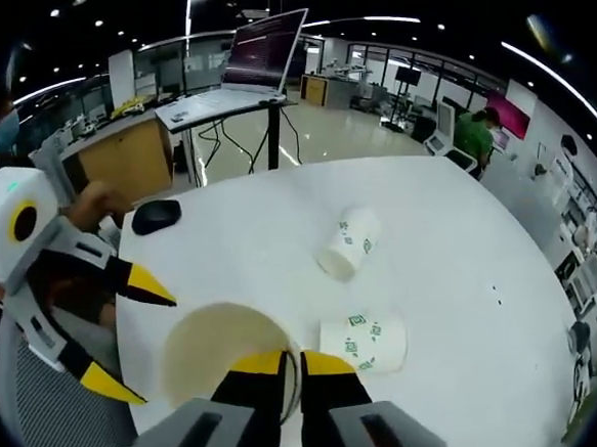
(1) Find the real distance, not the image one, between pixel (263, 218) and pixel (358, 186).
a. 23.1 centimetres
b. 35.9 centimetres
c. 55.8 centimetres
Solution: a.
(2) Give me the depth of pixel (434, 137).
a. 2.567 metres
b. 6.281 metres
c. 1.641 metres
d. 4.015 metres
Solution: c.
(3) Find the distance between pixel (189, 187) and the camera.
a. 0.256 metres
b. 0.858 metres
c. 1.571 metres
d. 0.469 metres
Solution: c.
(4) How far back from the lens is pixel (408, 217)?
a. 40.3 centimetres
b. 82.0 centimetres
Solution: a.
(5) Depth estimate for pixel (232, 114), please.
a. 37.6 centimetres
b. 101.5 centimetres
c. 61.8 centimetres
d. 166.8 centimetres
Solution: a.
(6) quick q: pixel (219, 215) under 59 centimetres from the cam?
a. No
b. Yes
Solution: b.
